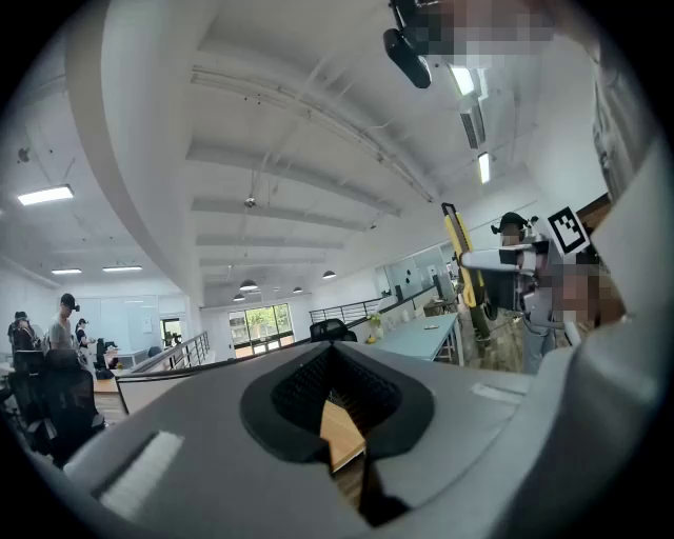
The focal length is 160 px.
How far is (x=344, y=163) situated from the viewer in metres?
2.827

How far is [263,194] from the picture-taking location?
10.358 feet

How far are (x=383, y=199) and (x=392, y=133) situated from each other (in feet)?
7.760

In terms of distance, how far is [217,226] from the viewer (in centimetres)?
366.7

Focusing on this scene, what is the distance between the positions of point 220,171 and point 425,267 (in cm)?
717.3

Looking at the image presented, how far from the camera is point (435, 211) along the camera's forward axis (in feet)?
15.203

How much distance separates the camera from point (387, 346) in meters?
1.421

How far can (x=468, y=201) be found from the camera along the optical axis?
370.7 cm

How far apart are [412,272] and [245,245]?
6310mm

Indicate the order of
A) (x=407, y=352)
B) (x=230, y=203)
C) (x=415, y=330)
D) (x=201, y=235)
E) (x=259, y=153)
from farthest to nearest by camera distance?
(x=201, y=235) → (x=230, y=203) → (x=259, y=153) → (x=415, y=330) → (x=407, y=352)

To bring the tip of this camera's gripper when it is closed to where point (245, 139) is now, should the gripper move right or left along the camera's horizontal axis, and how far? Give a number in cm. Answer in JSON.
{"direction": "left", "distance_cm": 135.4}

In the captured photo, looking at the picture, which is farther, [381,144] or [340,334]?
[381,144]

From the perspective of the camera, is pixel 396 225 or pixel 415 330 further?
pixel 396 225

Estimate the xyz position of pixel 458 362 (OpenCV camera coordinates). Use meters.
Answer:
(1.777, 1.372, 1.767)

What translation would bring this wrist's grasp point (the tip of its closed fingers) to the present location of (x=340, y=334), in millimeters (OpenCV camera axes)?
(34, 524, 1219)

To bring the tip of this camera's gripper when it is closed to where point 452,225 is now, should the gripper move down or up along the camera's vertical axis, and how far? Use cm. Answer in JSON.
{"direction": "up", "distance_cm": 11.6}

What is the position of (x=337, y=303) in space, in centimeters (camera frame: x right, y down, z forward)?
(6.9, 154.6, 681.9)

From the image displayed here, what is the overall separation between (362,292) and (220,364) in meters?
5.778

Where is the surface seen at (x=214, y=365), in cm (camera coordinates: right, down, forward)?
(-86.1, 69.3, 85.9)

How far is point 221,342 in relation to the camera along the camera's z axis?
5749 millimetres

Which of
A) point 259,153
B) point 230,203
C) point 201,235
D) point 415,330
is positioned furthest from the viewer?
point 201,235

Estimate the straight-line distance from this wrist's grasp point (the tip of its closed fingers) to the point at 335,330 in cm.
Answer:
129.6

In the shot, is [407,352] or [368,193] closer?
[407,352]

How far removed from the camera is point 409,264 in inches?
249.61

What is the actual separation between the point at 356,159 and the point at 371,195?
1465mm

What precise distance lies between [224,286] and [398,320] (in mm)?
7186

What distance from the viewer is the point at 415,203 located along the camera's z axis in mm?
4998
